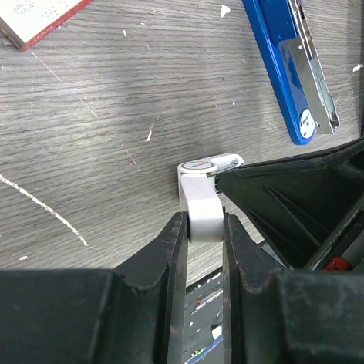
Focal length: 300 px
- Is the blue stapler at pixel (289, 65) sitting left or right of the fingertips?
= right
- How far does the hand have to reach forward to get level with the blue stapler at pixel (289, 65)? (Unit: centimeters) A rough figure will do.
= 15
